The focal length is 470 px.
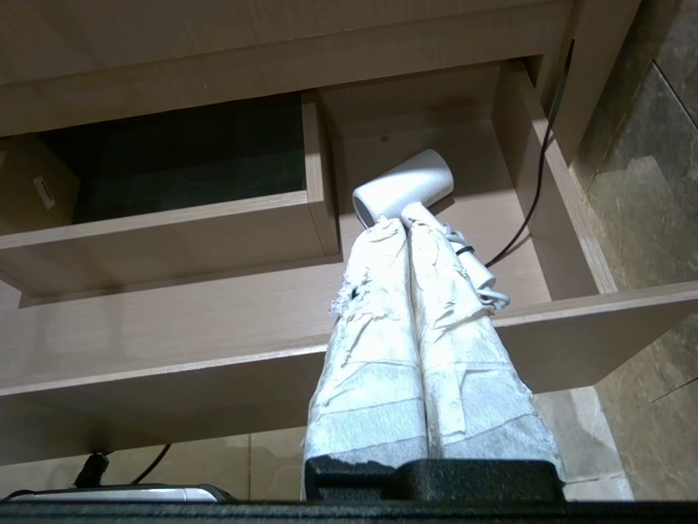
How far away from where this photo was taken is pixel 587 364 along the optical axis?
43.2 centimetres

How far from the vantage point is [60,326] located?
583 millimetres

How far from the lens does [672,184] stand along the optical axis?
1.612 feet

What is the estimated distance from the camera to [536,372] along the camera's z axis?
0.436m

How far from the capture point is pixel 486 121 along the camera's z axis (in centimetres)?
66.9

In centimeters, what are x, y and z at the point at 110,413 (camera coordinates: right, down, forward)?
(-20.3, 12.9, 40.4)

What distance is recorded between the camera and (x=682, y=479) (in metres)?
0.569

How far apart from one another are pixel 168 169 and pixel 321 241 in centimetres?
32.3

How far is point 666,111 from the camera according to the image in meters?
0.485

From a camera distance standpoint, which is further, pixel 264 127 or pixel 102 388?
pixel 264 127

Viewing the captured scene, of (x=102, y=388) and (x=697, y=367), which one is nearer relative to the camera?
(x=102, y=388)

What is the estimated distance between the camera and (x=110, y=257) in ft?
1.794

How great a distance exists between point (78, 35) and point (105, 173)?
12.78 inches

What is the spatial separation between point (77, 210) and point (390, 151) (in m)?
0.467

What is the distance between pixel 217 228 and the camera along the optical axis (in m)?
0.521

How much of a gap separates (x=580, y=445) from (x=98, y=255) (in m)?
0.761

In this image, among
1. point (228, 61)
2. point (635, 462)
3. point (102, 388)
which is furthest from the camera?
point (635, 462)

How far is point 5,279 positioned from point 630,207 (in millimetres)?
761

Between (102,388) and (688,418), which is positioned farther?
(688,418)

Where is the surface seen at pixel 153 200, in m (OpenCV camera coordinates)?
(-0.288, -0.090, 0.698)

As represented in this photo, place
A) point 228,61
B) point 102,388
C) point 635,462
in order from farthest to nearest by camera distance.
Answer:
point 635,462 → point 228,61 → point 102,388

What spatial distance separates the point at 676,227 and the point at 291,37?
455 mm

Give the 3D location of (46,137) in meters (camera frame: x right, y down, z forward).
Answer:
(-0.422, -0.173, 0.665)
